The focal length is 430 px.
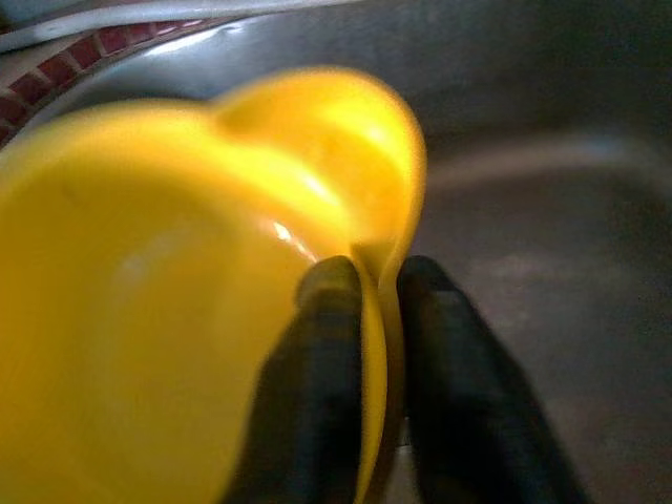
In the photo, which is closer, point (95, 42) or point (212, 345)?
point (212, 345)

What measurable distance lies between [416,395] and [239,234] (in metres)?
0.08

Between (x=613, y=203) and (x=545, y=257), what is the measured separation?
5.5 centimetres

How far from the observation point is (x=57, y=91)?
24.7cm

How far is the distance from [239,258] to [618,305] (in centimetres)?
22.1

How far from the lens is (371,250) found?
0.10 meters

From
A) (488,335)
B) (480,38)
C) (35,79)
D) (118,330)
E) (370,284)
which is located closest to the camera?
(488,335)

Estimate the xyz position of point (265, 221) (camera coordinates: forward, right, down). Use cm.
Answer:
(12.8, -2.1, -0.7)

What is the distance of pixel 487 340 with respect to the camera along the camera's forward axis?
0.06 metres

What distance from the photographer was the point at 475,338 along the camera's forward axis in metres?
0.06

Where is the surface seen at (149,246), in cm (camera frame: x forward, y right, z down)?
(12.3, -5.4, 0.1)

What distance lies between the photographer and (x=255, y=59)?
242mm

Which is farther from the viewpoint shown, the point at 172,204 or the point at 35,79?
the point at 35,79

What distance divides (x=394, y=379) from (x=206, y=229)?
0.253 feet

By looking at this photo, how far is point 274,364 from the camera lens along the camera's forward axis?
2.50 inches

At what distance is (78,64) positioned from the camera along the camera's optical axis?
9.87 inches

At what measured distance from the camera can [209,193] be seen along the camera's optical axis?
12.4 centimetres

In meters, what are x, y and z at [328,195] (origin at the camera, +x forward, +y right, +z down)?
(0.120, -0.001, -0.014)

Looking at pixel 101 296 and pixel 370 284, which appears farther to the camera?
pixel 101 296

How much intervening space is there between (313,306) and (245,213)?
0.215 ft

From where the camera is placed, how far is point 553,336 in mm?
237

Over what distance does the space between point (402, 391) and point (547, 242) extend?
23.2cm

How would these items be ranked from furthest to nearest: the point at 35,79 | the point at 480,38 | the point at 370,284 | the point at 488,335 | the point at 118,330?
the point at 35,79 → the point at 480,38 → the point at 118,330 → the point at 370,284 → the point at 488,335
